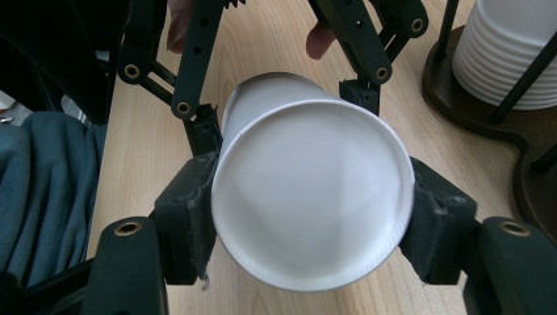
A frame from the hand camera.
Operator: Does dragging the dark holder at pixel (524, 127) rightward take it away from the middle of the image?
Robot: Yes.
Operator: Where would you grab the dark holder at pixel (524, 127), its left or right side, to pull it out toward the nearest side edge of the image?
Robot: Right.
